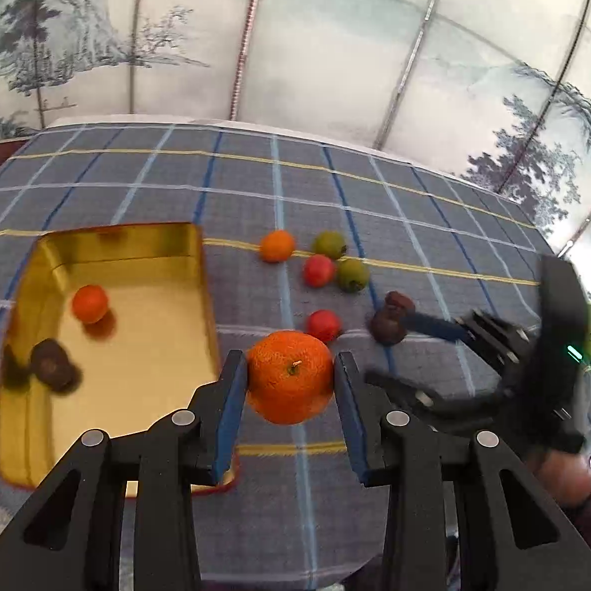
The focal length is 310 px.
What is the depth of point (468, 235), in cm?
50.5
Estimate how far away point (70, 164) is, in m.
0.401
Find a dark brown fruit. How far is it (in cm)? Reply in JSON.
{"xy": [49, 361], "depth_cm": 18.8}
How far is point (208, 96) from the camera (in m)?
0.875
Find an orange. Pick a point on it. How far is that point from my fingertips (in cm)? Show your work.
Where the fingertips would meet: pixel (287, 359), depth ≈ 13.1 cm
Orange: pixel (291, 379), depth ≈ 10.7 cm
Ahead = object depth - fingertip depth = 10.7 - 13.1 = -2.4 cm
Right of the fingertips ≈ 0.1 cm
Down from the fingertips ≈ 0.1 cm
Straight-line distance = sqrt(ahead^2 + right^2 + down^2) = sqrt((-2.4)^2 + 0.1^2 + 0.1^2) = 2.4 cm
